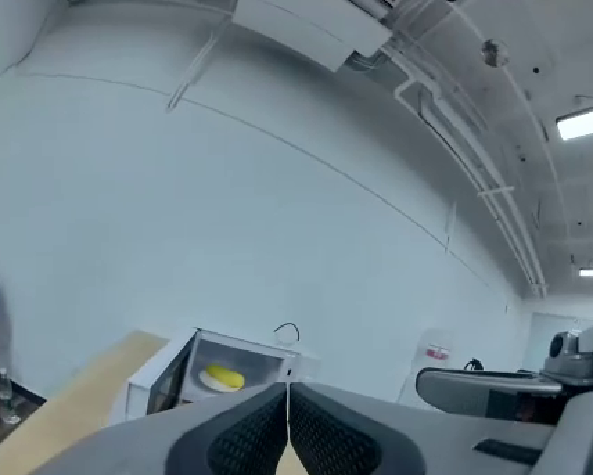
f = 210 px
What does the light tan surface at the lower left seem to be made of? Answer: Wood
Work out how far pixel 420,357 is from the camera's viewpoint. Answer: 1.47 metres.
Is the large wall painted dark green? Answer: No, the large wall is white.
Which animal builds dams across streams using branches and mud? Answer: The beaver builds dams from branches and mud.
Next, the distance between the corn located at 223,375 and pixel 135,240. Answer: 0.78 metres.
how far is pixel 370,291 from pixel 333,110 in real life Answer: 1.35 metres.
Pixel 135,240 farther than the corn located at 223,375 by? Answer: 0.35 metres.
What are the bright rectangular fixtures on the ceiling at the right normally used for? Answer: Lighting the room
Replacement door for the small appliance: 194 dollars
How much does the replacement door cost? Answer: 194 dollars
